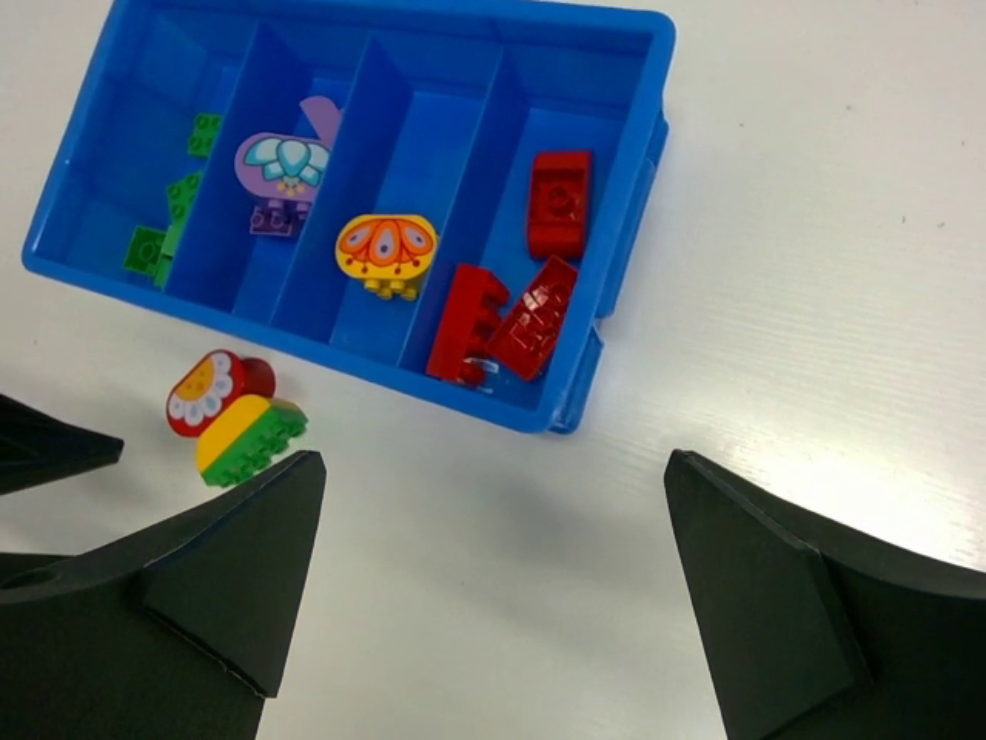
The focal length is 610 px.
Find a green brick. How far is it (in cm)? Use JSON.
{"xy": [148, 239], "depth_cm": 41.6}
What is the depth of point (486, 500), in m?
0.34
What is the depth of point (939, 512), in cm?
28.3
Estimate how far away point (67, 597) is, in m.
0.06
